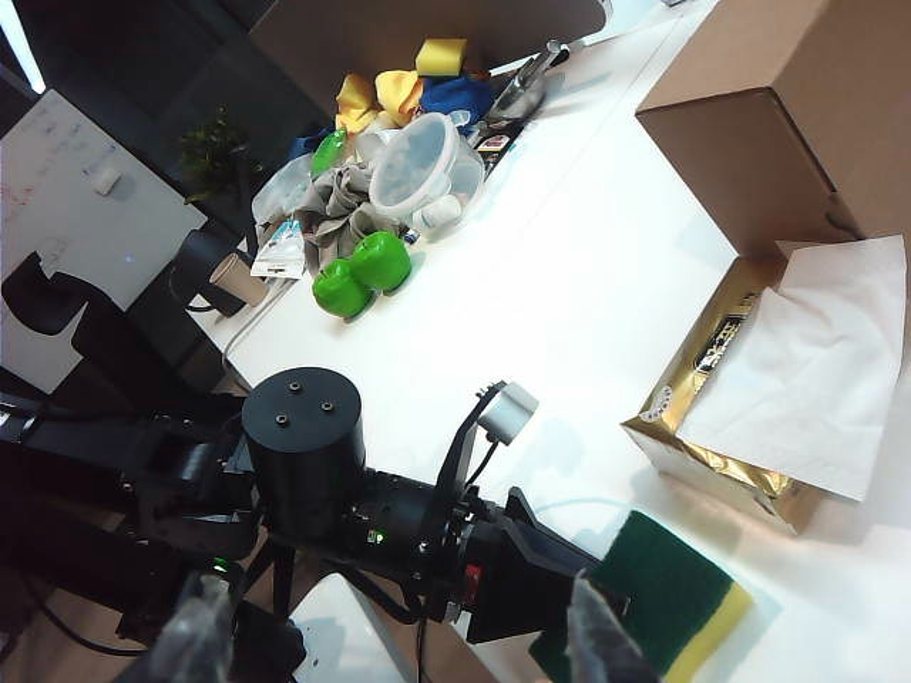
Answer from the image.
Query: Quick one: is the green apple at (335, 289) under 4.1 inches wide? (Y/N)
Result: Y.
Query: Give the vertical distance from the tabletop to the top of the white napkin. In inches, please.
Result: It reaches 2.8 inches.
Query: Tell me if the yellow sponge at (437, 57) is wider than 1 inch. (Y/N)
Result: Y.
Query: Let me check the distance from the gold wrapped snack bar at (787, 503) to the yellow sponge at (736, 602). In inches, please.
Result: Just about 2.3 inches.
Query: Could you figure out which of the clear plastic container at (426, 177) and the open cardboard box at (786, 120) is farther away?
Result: My answer is the clear plastic container.
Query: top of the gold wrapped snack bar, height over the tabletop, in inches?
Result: It reaches 2.6 inches.
